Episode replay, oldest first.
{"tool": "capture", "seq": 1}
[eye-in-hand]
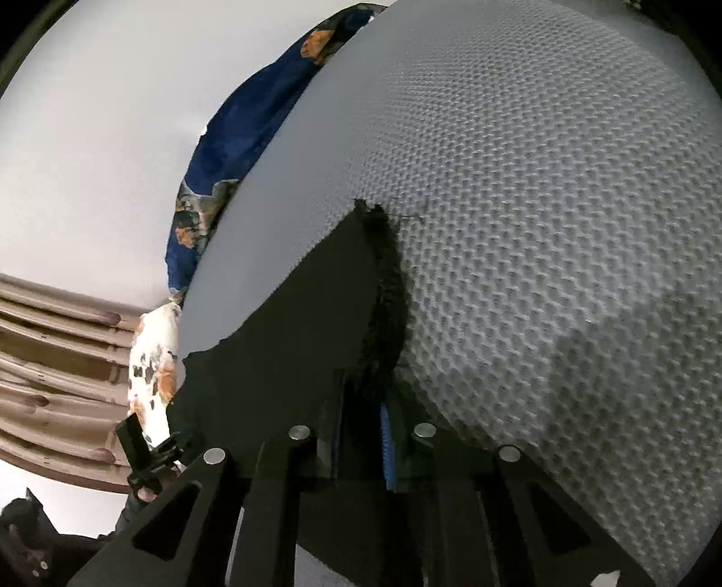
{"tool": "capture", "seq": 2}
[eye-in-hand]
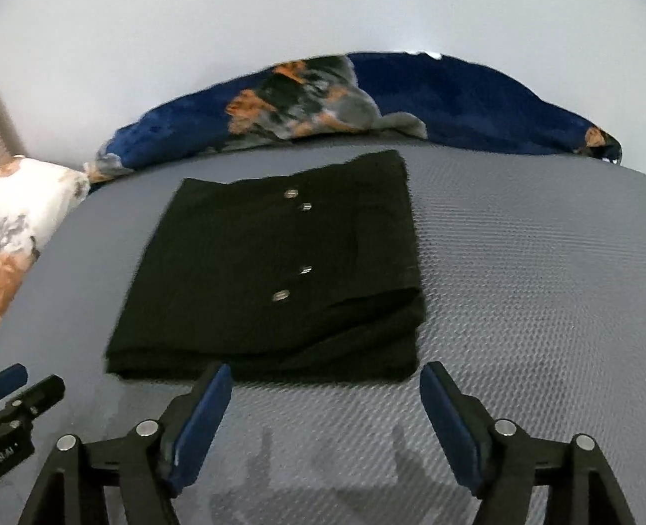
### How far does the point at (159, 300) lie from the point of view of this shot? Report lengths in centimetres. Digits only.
24.1

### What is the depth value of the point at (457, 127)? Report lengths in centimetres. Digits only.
35.9

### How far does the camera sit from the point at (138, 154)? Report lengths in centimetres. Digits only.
47.1

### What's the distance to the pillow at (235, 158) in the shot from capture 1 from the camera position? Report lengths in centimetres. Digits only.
40.9

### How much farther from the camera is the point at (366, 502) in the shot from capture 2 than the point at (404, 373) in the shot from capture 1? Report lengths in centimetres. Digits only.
3.3

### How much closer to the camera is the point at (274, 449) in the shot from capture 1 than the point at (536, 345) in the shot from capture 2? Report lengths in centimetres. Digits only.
11.8

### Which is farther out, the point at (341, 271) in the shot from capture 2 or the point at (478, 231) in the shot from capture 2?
point at (478, 231) in the shot from capture 2

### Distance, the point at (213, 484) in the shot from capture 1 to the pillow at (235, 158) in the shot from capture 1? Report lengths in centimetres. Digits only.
50.4

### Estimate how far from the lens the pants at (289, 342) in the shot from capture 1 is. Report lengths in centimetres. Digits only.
17.4

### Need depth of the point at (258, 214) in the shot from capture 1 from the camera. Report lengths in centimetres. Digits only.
31.4

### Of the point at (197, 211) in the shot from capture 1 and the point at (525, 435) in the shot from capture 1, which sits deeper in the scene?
point at (197, 211) in the shot from capture 1

